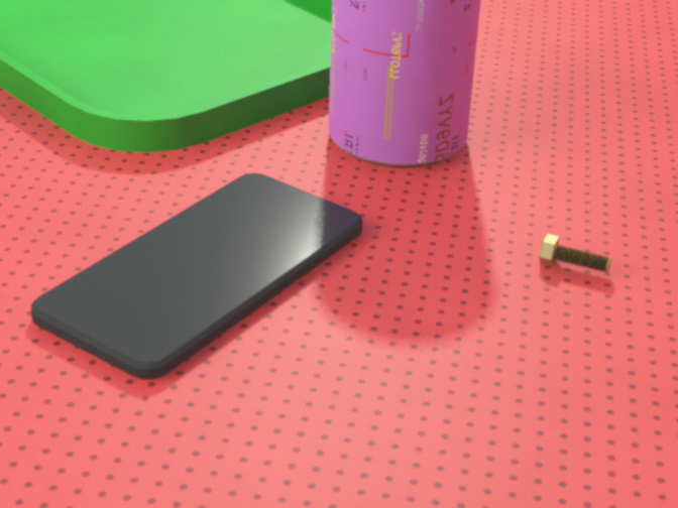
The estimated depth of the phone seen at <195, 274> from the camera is 57 centimetres.
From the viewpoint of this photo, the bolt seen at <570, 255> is 59 centimetres away.
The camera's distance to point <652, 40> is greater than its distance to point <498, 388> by 30 centimetres.
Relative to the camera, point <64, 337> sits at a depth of 53 centimetres.
